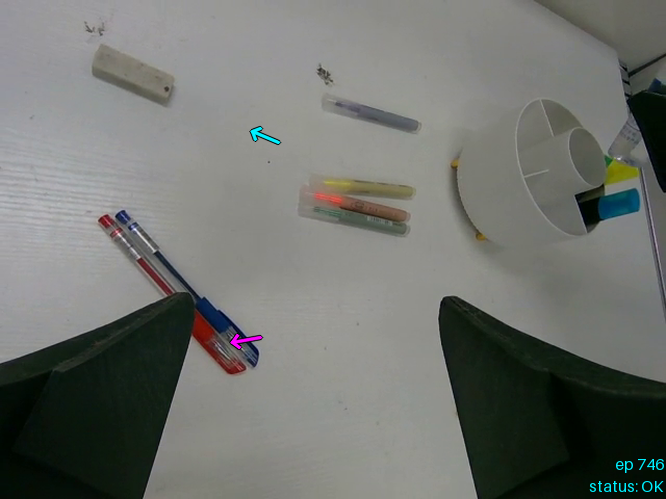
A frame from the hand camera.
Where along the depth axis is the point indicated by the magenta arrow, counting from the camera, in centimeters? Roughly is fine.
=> 30 cm from the camera.
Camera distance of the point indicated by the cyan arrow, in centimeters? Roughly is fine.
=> Looks like 35 cm.
